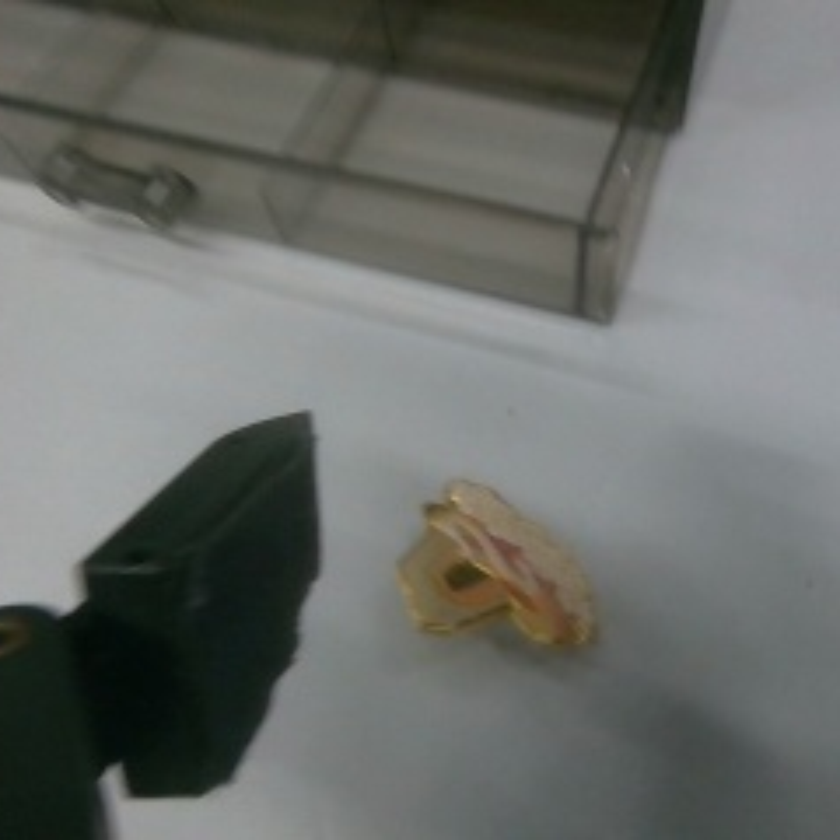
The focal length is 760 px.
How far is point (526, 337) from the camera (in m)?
0.17
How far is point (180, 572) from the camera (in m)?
0.06
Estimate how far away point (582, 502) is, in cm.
14.8
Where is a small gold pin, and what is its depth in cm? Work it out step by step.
Location: (488, 568)
Opposite edges: (412, 552), (579, 570)
Size in the image = sqrt((579 - 412)**2 + (570 - 552)**2) = 168 px
Actual size ~ 3.0 cm
Depth = focal length * actual size / size in the image = 760 * 3.0 / 168 = 13.6 cm
